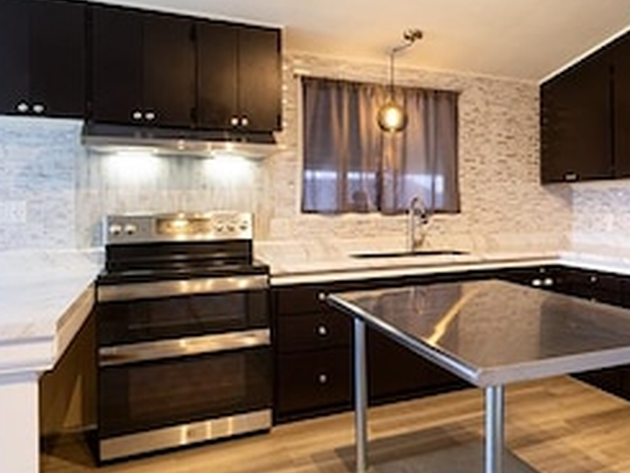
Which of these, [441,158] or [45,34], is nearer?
[45,34]

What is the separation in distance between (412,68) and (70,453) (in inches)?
120

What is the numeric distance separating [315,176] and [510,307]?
7.84 ft

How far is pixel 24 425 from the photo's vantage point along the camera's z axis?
2.16 m

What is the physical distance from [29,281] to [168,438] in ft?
3.25

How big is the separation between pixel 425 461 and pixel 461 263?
5.30 feet

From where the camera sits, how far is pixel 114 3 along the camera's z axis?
355cm

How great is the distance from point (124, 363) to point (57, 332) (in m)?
1.25

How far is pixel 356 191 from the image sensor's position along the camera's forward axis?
14.2 ft

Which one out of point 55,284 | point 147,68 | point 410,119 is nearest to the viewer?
point 55,284

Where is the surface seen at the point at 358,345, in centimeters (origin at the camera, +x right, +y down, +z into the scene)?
(21, 43, 250)

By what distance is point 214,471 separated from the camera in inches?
125

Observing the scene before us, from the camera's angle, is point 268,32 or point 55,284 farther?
point 268,32

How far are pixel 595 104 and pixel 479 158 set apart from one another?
38.7 inches

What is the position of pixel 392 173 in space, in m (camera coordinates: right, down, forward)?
(0.60, -0.46, 4.37)

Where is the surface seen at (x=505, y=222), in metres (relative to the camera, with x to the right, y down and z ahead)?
(1.53, -0.11, 4.60)

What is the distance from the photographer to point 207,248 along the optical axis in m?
3.91

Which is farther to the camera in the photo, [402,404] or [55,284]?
[402,404]

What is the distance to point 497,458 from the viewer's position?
55.7 inches

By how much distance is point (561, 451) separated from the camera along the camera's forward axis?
2.88 metres

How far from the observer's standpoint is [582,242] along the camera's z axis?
4534mm

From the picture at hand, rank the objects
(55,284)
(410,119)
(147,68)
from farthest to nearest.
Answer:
(410,119) → (147,68) → (55,284)

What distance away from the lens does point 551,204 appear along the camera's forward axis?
467 cm
